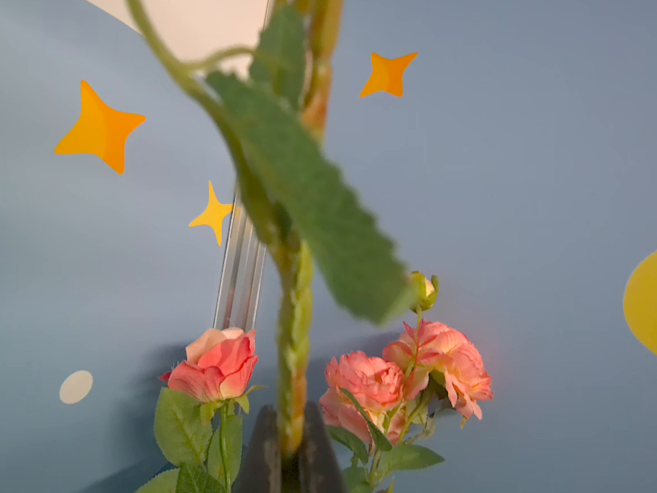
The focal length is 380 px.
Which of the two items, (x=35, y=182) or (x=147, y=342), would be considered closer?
(x=35, y=182)

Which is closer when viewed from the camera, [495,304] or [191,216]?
[495,304]

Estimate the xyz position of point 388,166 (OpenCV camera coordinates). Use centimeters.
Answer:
(5.9, -7.8, 40.0)

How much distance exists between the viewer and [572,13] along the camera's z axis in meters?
0.34

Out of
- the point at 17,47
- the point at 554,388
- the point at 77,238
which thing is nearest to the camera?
the point at 17,47

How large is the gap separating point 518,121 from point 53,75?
0.38 metres

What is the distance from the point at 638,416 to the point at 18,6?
49.8cm

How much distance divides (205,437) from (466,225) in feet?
0.92

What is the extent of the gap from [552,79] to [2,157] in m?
0.43

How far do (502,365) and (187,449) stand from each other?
0.26 metres

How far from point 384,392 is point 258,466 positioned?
228 millimetres

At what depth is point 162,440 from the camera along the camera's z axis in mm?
301

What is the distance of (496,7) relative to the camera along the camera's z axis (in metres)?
0.36

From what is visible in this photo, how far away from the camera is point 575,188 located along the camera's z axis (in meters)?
0.33

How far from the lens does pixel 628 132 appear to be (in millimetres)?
314

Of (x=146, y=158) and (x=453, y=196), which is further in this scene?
(x=453, y=196)

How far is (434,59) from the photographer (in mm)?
386

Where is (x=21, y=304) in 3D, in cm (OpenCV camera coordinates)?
(-22.3, 3.9, 25.6)

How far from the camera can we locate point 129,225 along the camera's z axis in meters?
0.32

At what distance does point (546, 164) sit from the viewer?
0.34 m

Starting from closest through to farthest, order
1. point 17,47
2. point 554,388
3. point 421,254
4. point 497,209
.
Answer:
point 17,47 → point 554,388 → point 497,209 → point 421,254

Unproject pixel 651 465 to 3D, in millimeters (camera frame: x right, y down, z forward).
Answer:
(211, 134, 297)

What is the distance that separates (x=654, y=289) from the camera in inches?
11.87
